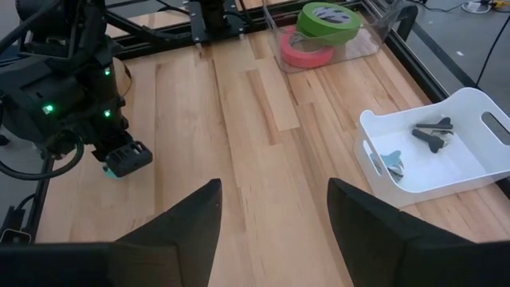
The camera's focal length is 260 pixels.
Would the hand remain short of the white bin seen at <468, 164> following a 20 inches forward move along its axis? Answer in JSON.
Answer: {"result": false}
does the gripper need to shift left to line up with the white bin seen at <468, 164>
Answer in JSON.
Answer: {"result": false}
